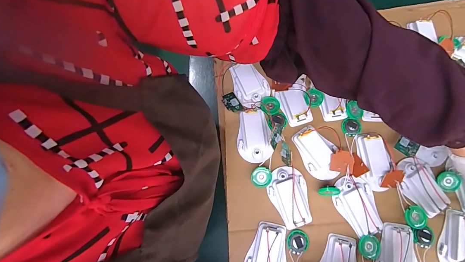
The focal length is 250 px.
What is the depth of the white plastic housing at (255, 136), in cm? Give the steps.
Endpoints: (257, 110), (257, 163)
Actual size: about 7.6 cm
Size in pixels = 163 - 110 = 53 px
Distance from the camera = focal length * actual size / size in pixels = 250 * 7.6 / 53 = 35.8 cm
